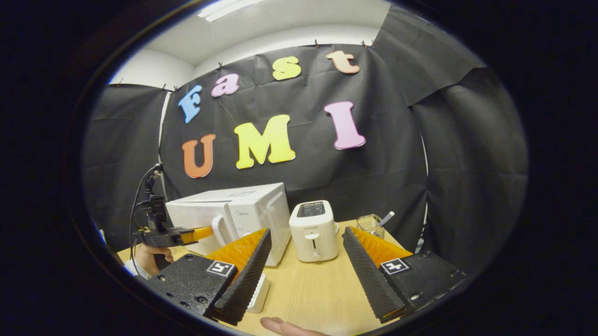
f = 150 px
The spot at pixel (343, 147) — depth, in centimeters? approximately 71.1 cm
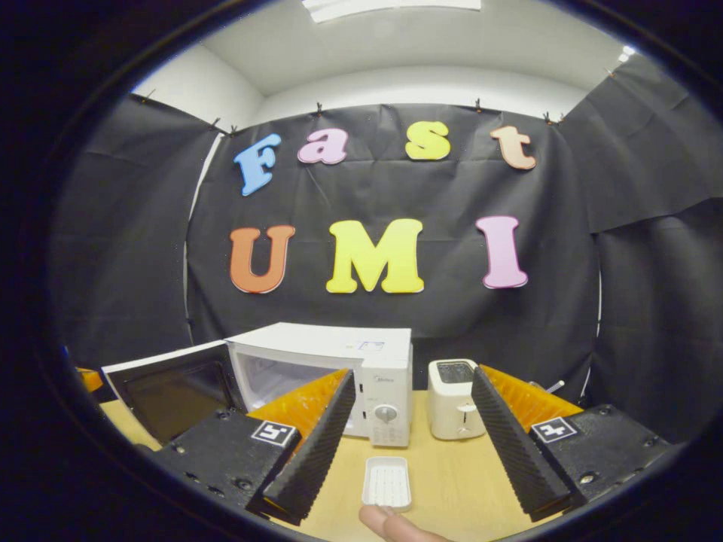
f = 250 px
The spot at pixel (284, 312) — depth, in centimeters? approximately 90.4 cm
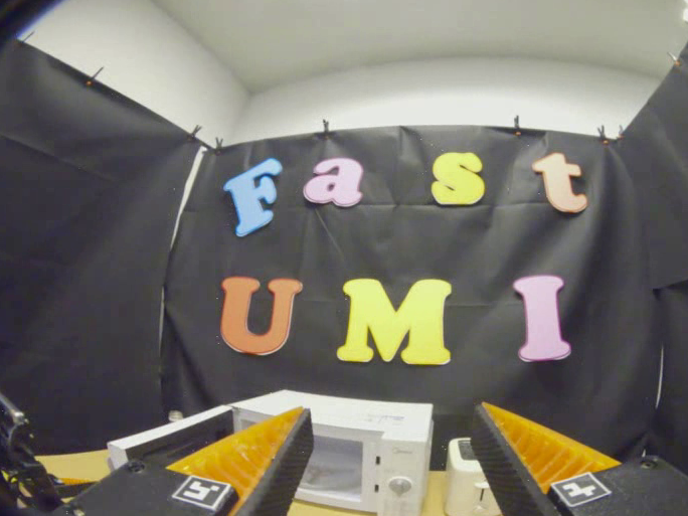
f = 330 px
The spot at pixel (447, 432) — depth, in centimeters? approximately 77.6 cm
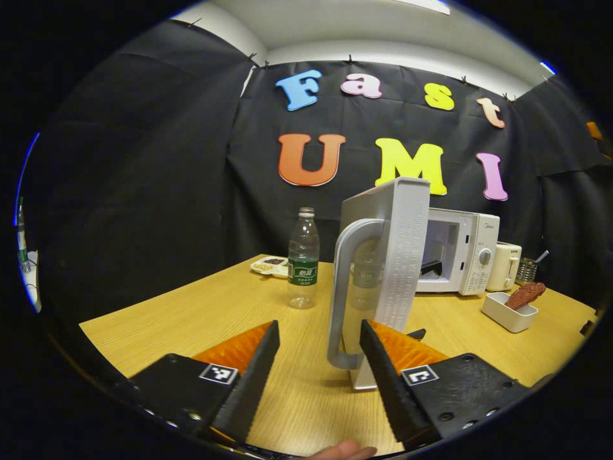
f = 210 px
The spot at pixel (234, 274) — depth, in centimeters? approximately 56.1 cm
